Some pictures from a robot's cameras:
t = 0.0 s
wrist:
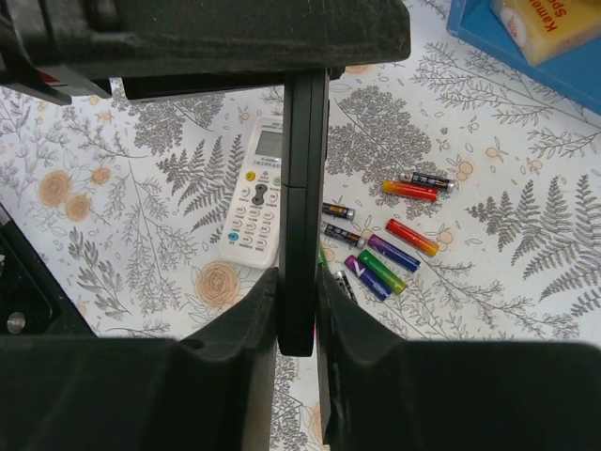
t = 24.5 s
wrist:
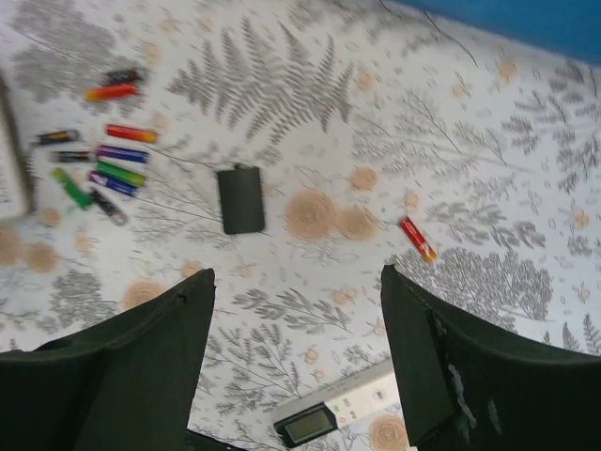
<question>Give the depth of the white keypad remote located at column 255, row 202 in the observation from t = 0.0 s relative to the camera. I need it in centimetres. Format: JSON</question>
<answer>{"estimate_cm": 30.3}</answer>
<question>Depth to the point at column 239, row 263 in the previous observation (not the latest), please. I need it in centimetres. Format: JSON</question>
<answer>{"estimate_cm": 30.0}</answer>
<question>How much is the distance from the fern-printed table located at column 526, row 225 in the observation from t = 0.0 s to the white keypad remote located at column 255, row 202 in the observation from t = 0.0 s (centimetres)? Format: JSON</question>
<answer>{"estimate_cm": 21.0}</answer>
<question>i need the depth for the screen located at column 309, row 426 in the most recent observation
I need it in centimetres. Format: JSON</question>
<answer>{"estimate_cm": 32.1}</answer>
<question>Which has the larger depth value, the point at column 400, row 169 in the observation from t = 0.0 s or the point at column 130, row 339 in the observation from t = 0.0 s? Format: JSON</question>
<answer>{"estimate": "point at column 400, row 169 in the observation from t = 0.0 s"}</answer>
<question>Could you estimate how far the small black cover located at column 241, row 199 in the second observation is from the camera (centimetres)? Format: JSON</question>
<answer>{"estimate_cm": 31.9}</answer>
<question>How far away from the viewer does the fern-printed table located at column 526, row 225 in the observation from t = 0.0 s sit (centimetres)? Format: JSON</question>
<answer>{"estimate_cm": 27.7}</answer>
